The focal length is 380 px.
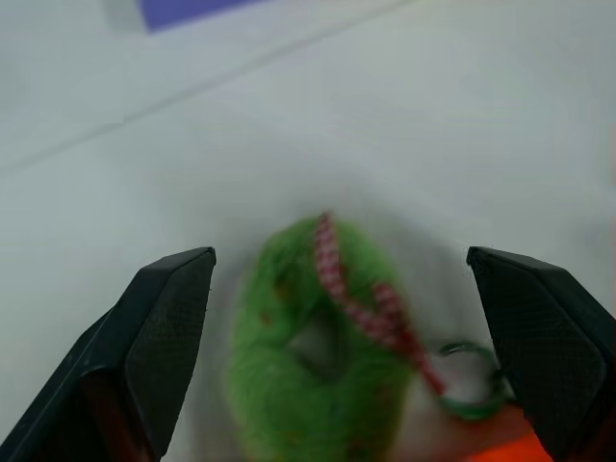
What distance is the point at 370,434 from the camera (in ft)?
0.307

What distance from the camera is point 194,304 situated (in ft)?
0.282

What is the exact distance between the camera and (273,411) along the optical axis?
9.8 centimetres

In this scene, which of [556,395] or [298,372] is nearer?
[556,395]

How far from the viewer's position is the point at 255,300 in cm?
11.7

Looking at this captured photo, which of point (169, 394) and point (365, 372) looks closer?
point (169, 394)

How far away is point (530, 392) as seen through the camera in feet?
0.239

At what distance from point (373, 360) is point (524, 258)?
46mm

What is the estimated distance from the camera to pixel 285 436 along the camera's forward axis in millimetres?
94

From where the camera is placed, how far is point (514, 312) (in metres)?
0.080

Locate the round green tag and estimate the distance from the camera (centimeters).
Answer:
(308, 361), 11.0 centimeters

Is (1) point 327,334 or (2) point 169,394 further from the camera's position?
(1) point 327,334

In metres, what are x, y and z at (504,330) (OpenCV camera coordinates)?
(0.044, 0.022, 0.083)

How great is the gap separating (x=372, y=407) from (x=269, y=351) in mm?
32

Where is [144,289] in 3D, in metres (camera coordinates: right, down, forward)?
(-0.030, 0.011, 0.070)

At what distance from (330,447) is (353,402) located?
0.47 inches

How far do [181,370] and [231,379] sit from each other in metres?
0.034

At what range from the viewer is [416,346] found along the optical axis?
4.16 inches
